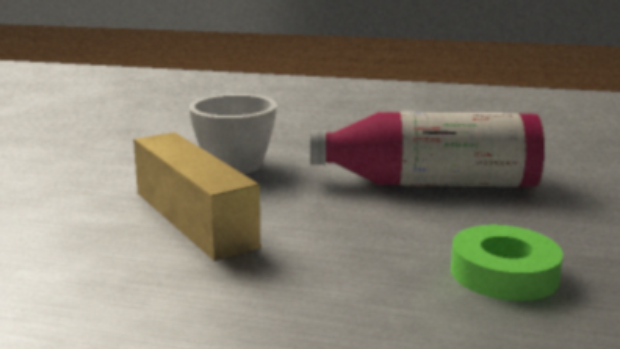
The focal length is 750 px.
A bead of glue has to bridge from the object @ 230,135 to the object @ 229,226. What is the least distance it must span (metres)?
0.027
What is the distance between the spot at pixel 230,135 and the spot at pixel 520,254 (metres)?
0.254
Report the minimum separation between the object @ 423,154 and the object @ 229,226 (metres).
0.091
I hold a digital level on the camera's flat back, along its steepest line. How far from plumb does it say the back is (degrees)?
21
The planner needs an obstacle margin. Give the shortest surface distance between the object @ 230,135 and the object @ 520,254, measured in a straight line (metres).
0.206
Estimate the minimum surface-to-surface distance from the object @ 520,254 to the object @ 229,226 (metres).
0.128
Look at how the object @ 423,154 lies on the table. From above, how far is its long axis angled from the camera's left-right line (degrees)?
2
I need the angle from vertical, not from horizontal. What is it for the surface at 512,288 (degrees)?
0
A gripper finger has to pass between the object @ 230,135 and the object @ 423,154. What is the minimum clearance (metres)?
0.036
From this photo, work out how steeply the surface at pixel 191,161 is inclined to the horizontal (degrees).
0
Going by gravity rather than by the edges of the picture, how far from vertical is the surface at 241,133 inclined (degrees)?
11
